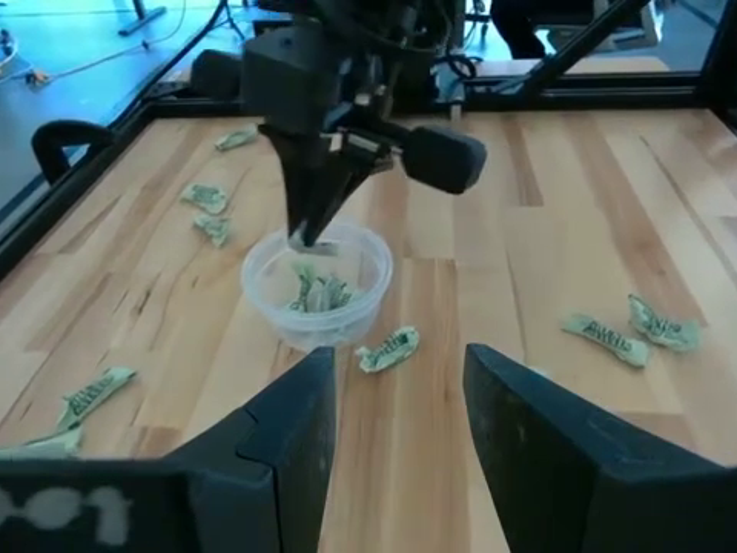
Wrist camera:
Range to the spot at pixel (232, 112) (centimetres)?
Around 67.6 cm
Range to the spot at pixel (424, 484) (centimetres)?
Around 28.0 cm
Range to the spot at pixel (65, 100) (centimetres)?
Around 321.1 cm
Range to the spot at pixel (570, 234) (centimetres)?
Around 44.9 cm
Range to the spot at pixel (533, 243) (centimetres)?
Around 43.9 cm
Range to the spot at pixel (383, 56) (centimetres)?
Around 27.1 cm
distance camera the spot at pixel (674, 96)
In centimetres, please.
Around 62.9 cm
